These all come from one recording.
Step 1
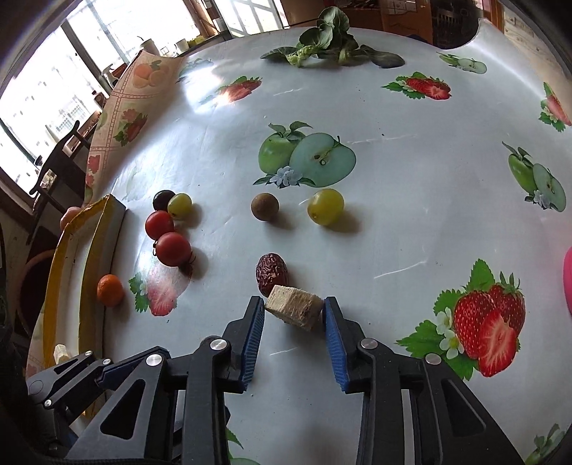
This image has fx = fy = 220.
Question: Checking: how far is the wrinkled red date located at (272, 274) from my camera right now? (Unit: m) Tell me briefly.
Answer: Roughly 0.135 m from the viewpoint.

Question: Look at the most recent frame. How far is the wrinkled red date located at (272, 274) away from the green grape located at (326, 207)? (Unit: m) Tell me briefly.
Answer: Approximately 0.057 m.

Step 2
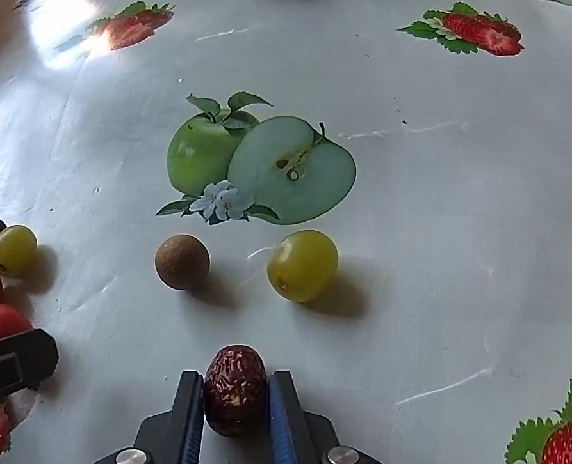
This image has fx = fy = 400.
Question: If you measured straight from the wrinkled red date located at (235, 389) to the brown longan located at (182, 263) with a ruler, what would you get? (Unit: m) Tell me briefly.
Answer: 0.055 m

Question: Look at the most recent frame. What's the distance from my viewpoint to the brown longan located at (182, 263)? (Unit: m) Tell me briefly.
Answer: The brown longan located at (182, 263) sits about 0.143 m away.

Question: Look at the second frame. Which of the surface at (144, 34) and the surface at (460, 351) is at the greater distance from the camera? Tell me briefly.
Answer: the surface at (144, 34)

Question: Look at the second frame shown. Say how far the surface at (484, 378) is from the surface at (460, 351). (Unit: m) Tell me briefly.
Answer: It comes to 0.013 m.

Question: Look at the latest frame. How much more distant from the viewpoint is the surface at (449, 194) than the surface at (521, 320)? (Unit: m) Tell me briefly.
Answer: 0.038 m farther.

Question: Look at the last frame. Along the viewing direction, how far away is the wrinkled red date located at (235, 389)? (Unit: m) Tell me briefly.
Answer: That's 0.108 m.

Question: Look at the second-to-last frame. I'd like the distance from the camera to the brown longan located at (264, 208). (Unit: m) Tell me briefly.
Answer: 0.160 m, roughly.

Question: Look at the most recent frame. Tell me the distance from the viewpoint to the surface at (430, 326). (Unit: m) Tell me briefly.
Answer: About 0.131 m.

